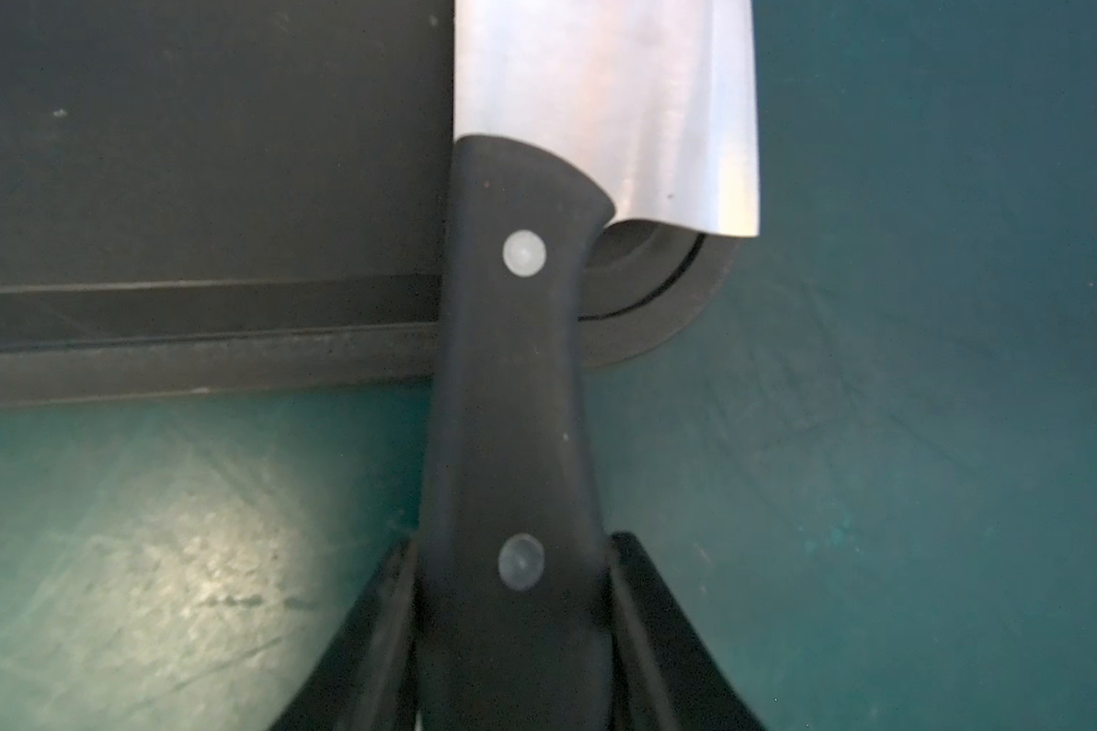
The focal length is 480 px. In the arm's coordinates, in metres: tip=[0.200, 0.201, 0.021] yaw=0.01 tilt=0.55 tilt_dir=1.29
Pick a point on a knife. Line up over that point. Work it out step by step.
Knife: at (604, 38)
Spot straight below the gripper: (498, 580)
Error right in the image ≈ 0.023 m
Error up in the image ≈ 0.107 m
Image right, in the arm's axes = (cos(yaw), sin(yaw)) = (cos(0.01), sin(0.01)) = (1.000, 0.010)
Image up, in the arm's axes = (-sin(yaw), cos(yaw)) = (-0.010, 1.000)
Move = error right × image right + error up × image up = 0.023 × (1.000, 0.010) + 0.107 × (-0.010, 1.000) = (0.022, 0.107) m
New position = tip + move = (0.200, 0.201) + (0.022, 0.107) = (0.222, 0.308) m
Distance to move = √(0.022² + 0.107²) = 0.109 m
Lined up before moving (within 0.02 m)? 0.109 ≥ 0.02, so no
